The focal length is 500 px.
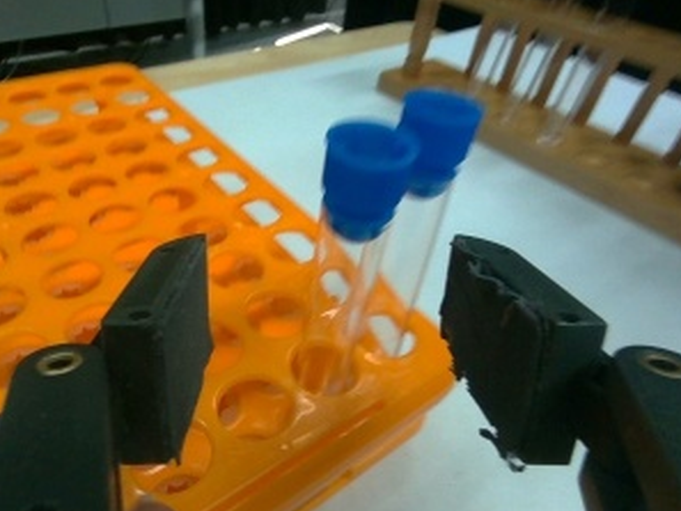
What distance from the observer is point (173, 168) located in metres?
0.20

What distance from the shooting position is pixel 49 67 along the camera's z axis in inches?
67.72

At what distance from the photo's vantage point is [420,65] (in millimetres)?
389

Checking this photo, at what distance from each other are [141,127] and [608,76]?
0.29 metres

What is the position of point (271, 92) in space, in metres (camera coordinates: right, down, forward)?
(-0.053, -0.124, 0.376)

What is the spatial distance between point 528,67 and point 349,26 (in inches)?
43.85

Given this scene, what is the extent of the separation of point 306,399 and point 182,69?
0.40 metres

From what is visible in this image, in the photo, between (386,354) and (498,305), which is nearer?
(498,305)

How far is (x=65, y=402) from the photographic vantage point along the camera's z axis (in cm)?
5.7

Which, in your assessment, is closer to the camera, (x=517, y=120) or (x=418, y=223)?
(x=418, y=223)

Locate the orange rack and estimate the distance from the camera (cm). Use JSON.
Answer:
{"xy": [26, 223], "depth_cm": 15.9}

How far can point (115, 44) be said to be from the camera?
1.92 m

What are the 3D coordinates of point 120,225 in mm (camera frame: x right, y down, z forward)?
(-78, -11, 168)

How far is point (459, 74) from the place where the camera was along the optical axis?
0.41m

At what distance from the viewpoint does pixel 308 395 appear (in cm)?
12.7

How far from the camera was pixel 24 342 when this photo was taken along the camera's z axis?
0.13m

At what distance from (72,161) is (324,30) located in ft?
7.96

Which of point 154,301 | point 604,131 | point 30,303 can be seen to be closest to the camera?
point 154,301
